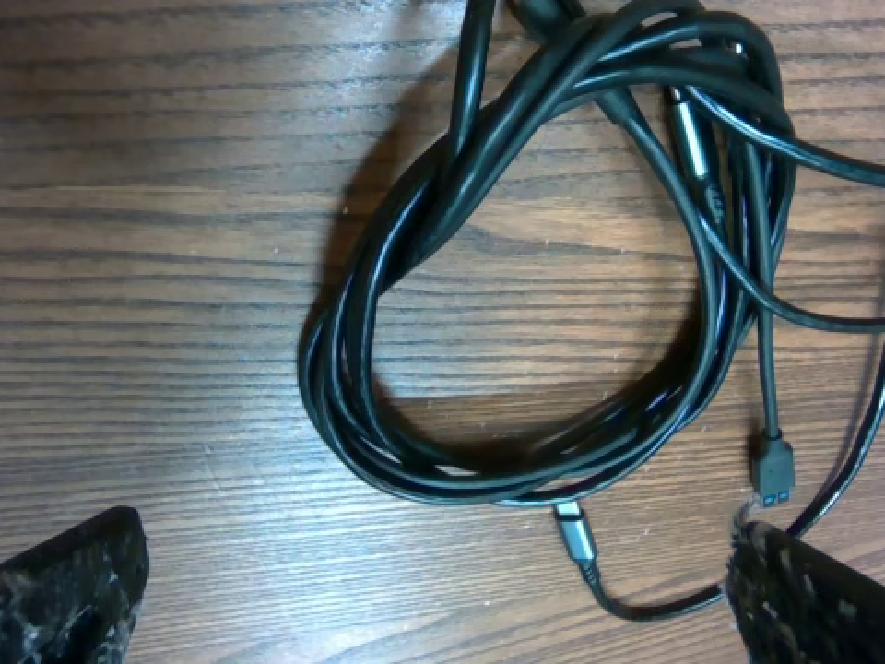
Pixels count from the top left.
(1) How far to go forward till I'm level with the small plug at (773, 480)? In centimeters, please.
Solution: 10.8 centimetres
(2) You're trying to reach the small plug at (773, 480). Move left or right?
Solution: Right
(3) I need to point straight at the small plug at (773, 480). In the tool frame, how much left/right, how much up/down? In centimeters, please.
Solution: Right by 12.5 centimetres, down by 7.8 centimetres
